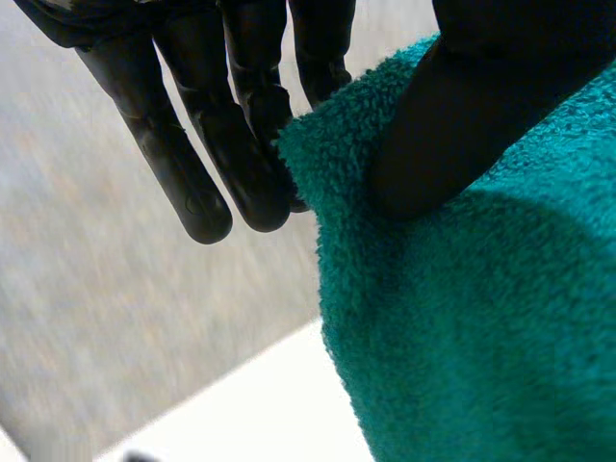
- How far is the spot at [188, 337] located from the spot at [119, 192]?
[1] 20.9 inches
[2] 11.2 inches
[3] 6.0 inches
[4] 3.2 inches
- [2]
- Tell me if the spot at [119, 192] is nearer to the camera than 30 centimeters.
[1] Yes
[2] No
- [2]
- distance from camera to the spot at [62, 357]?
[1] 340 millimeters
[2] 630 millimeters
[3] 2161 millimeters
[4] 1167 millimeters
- [2]
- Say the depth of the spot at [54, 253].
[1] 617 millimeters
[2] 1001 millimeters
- [1]
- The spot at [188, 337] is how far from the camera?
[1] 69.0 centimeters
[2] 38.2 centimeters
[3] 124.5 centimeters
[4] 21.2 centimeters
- [1]
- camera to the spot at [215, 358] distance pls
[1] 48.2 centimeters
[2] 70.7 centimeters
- [2]
